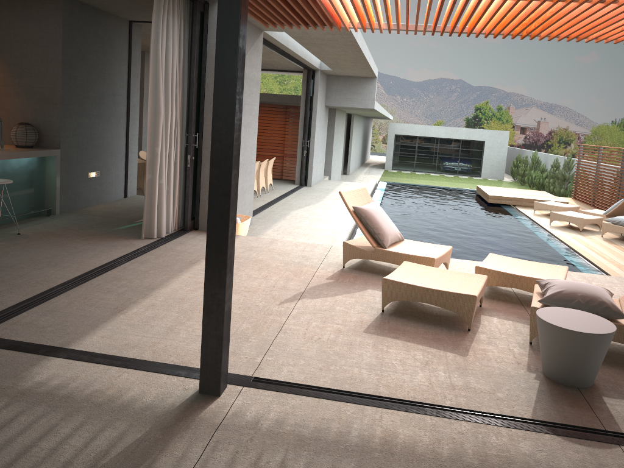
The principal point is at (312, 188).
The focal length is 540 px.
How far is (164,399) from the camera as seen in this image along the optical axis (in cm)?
288

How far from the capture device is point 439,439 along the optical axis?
8.86 ft

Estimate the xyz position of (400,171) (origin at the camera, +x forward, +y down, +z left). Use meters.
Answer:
(31.56, -1.01, -5.20)

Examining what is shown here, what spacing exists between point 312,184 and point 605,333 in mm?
12354

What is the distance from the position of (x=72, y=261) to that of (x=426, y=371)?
11.9 ft

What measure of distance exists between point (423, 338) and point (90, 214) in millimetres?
5418

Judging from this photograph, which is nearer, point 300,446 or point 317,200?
point 300,446

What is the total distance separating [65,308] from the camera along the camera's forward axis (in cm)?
412

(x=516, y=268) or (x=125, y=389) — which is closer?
(x=125, y=389)

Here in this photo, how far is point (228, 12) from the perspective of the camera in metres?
2.71

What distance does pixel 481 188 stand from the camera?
1585cm

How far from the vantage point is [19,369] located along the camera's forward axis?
10.1 feet

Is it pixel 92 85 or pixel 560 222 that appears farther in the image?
pixel 560 222

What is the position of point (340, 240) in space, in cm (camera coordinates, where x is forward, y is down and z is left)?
(860, 82, -46)

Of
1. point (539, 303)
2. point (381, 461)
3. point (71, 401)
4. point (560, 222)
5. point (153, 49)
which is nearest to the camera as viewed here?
point (381, 461)

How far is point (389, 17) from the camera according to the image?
6.35 meters

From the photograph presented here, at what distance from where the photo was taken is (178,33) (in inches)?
261

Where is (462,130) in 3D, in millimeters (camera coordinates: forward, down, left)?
(30918, -3335, -8659)

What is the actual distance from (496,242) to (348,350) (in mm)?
6401

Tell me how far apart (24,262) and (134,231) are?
1.74 m

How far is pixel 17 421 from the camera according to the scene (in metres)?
2.59

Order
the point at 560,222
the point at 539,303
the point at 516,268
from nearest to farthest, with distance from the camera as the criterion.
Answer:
the point at 539,303 → the point at 516,268 → the point at 560,222

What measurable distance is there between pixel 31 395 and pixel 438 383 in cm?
231
